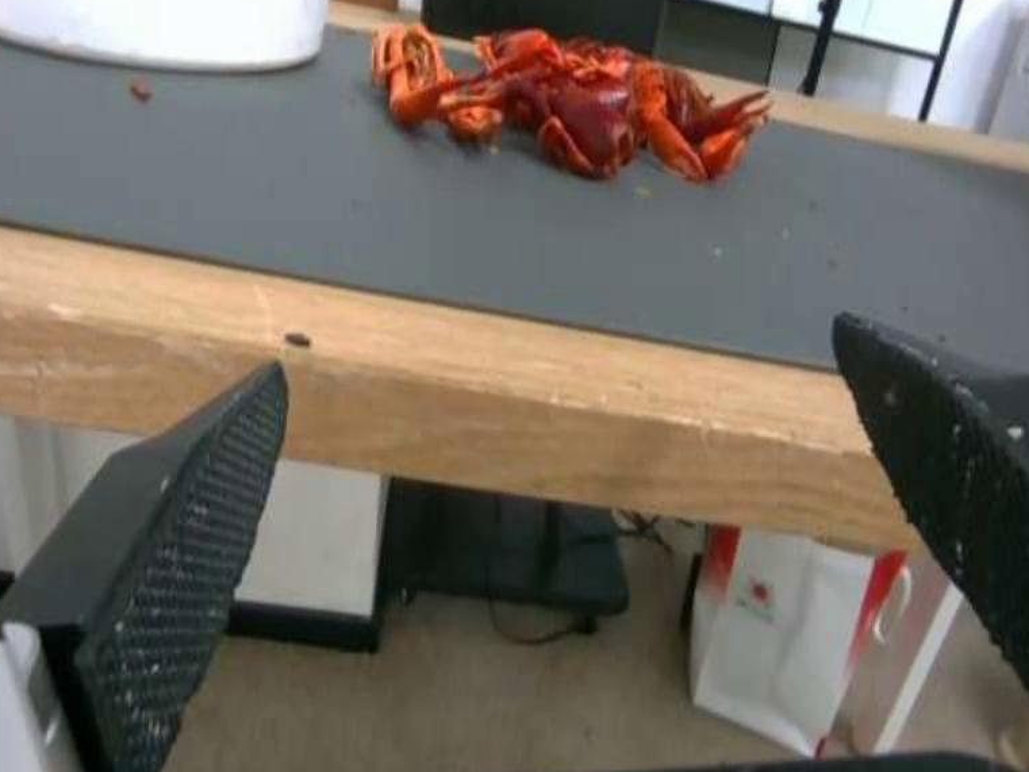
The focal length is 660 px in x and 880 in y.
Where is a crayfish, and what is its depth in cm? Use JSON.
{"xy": [594, 102], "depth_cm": 29.4}
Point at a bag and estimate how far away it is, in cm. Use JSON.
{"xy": [787, 609], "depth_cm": 99.4}
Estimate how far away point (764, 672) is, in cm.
103.2
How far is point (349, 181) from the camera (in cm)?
23.7
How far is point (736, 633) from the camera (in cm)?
103.3
